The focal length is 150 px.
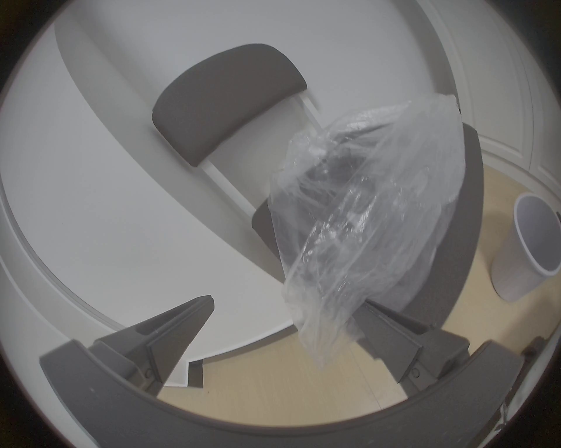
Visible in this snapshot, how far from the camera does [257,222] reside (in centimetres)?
33.3

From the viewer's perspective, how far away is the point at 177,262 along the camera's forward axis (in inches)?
9.89

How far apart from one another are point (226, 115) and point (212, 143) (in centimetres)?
6.9

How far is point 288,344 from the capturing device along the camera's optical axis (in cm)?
49.3

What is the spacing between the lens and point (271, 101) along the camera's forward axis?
0.991ft

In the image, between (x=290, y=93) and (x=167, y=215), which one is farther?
(x=290, y=93)

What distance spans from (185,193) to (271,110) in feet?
1.143

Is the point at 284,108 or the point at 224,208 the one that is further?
the point at 284,108

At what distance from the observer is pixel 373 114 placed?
0.222 m

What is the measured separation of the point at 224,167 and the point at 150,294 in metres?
0.408

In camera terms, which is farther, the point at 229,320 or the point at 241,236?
the point at 229,320

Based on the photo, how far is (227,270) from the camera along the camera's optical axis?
288 mm

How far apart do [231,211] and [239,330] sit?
404 millimetres

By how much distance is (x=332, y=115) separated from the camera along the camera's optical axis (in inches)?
17.14

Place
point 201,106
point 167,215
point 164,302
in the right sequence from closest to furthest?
point 167,215 < point 201,106 < point 164,302

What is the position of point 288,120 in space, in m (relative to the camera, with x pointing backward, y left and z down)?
(-0.406, -0.024, -0.319)

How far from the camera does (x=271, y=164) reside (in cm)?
46.5

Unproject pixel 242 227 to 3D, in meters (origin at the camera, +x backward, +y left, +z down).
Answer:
(-0.353, 0.091, 0.006)

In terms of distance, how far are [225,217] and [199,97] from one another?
0.890 ft

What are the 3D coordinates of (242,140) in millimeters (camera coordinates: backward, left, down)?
(-403, 115, -249)

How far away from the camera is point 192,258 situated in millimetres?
255

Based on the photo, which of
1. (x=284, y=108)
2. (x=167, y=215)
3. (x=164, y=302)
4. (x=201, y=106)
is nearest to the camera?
(x=167, y=215)

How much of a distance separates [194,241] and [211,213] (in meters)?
0.061
